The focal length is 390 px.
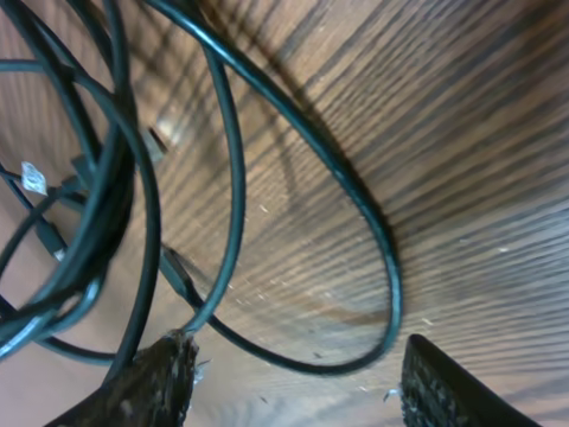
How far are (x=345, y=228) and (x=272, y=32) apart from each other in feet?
0.204

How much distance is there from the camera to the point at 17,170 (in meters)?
0.262

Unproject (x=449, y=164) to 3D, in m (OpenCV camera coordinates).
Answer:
(0.041, -0.012, 0.093)

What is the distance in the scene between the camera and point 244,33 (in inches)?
4.10

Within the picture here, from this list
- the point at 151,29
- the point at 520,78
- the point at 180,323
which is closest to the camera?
the point at 520,78

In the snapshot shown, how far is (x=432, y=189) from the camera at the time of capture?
9.9 cm

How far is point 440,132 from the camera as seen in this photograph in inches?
3.53

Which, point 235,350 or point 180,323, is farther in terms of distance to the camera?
point 180,323

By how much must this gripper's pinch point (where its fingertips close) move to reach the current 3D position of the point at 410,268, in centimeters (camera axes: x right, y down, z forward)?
(3.5, -1.7, 2.4)

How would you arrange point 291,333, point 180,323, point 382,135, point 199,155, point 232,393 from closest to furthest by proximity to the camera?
point 382,135 < point 199,155 < point 291,333 < point 180,323 < point 232,393

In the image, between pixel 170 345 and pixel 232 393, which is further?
pixel 232 393

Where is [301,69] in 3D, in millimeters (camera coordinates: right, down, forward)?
(5, -38, 101)

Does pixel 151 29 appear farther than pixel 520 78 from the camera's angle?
Yes

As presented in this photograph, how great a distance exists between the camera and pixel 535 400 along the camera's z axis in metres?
0.121

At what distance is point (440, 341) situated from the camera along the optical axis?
0.425 feet

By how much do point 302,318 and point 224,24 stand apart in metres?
0.120

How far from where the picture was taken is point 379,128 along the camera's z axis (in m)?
0.098

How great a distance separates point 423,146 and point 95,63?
0.411 feet

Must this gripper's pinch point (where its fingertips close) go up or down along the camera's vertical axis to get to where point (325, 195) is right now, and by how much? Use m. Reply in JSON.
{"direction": "up", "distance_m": 0.040}

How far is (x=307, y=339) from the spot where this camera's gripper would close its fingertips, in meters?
0.087

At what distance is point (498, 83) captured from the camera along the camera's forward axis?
7.7 centimetres

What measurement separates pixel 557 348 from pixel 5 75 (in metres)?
0.255

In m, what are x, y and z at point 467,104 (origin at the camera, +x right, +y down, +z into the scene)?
(0.041, -0.024, 0.083)

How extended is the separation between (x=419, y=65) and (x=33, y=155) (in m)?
0.232

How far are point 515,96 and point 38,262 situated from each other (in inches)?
15.95

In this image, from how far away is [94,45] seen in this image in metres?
0.142

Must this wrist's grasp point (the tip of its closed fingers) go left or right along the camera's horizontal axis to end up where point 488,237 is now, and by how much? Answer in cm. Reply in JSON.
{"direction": "right", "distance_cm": 4.9}
